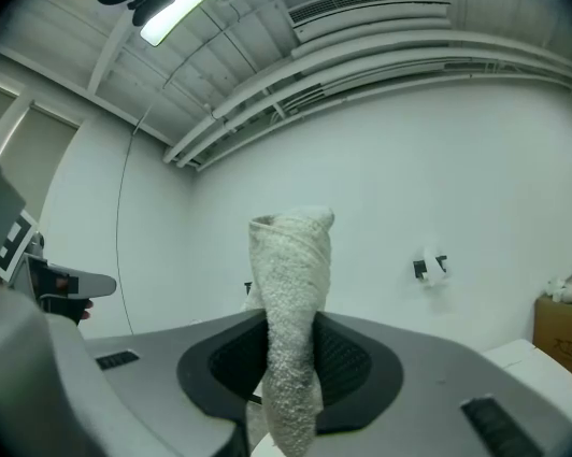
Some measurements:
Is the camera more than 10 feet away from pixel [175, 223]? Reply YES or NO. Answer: NO.
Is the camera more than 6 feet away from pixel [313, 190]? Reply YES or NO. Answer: NO.
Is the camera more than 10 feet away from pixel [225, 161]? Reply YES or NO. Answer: NO.
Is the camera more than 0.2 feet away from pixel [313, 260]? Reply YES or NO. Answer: YES.
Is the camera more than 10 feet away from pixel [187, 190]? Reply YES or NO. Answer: NO.
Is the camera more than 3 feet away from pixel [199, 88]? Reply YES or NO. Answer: YES.
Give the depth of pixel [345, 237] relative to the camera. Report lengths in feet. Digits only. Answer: 3.5
